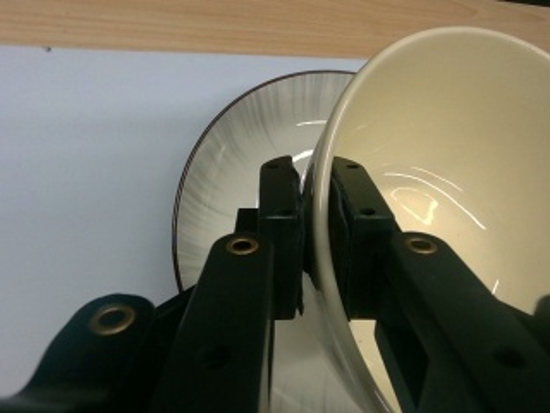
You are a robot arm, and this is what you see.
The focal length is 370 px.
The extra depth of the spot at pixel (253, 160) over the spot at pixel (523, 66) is three inches.
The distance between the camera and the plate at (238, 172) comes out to seven inches.
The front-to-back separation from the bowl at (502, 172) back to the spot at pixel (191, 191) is one inch.
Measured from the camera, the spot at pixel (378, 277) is three inches away.
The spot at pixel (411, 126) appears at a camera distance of five inches.
